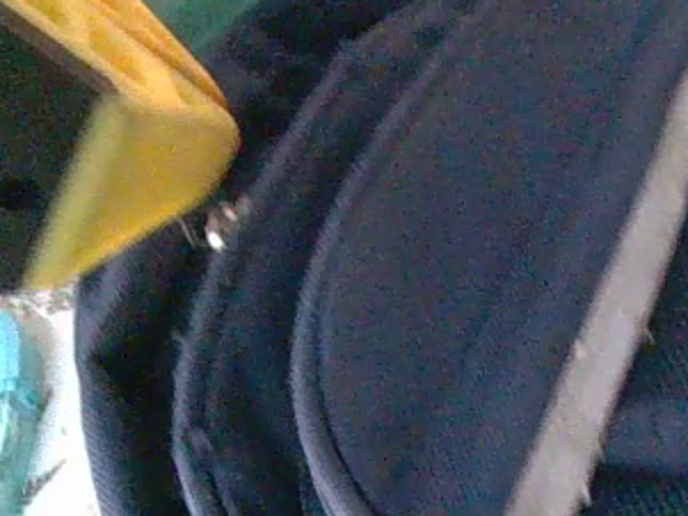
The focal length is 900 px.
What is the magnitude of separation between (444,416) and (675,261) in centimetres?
5.6

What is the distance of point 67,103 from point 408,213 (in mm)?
69

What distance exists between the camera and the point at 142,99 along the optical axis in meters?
0.127

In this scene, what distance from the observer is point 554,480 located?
5.19 inches

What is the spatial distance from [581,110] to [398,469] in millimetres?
95

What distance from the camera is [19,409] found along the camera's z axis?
281 millimetres

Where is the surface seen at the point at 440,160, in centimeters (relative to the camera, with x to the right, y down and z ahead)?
(1.9, -1.9, 17.6)

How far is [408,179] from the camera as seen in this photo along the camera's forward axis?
172 millimetres

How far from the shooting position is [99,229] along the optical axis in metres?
0.132

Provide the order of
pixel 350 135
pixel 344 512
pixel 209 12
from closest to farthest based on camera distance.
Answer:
1. pixel 344 512
2. pixel 350 135
3. pixel 209 12

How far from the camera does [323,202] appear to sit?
17.8 centimetres

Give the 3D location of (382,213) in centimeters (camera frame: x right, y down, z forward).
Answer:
(0.7, -0.8, 16.6)

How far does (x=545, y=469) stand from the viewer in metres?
0.133

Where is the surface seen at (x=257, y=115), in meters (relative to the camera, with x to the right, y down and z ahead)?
(-0.021, -0.034, 0.223)

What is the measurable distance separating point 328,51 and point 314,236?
9.2 centimetres

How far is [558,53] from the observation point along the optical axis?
0.203 metres

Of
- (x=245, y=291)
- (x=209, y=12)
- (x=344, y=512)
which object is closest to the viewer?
(x=344, y=512)

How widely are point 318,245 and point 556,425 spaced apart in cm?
5.6

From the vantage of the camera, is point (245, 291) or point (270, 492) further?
point (245, 291)

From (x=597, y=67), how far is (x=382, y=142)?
2.26 inches

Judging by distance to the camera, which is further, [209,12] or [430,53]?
[209,12]

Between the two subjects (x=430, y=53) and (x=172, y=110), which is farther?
(x=430, y=53)

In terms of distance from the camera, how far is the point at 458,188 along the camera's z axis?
0.172 metres
